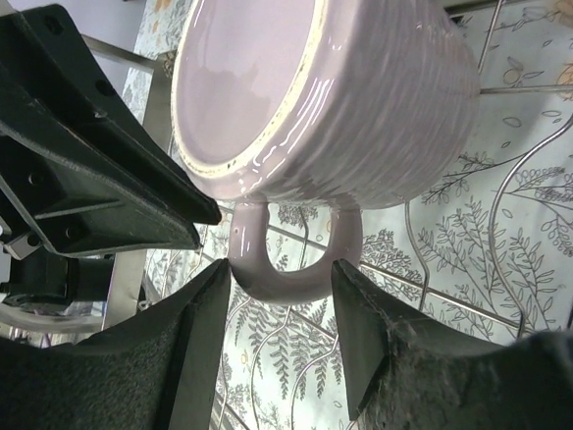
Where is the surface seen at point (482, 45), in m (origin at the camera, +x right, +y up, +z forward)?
(0.103, 0.089, 0.202)

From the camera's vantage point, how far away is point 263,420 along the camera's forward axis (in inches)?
11.59

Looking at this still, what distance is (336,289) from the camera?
5.59 inches

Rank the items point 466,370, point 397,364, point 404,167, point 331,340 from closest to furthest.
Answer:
point 466,370
point 397,364
point 404,167
point 331,340

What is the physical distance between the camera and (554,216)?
16.7 cm

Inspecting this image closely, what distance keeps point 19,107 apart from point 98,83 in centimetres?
3.6

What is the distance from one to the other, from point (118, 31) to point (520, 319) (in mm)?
771

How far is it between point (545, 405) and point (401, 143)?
0.307 feet

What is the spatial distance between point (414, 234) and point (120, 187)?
0.510 ft

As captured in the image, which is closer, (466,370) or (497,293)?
(466,370)

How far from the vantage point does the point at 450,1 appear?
0.692 feet

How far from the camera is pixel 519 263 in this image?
0.17 m

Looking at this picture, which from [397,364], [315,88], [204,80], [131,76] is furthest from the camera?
[131,76]

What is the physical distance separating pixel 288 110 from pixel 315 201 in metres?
0.04

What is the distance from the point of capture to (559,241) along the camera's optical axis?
165mm

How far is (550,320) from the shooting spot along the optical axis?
0.535 ft

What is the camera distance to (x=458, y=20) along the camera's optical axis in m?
0.21

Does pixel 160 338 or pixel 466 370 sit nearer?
pixel 466 370

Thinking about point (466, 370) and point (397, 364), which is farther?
point (397, 364)

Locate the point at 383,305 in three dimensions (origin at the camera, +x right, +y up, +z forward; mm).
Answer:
(24, -23, 96)

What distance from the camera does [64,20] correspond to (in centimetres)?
17.1

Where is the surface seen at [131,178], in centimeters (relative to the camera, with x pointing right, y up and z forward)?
(-6.4, 1.5, 15.8)

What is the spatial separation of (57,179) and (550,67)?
0.767ft
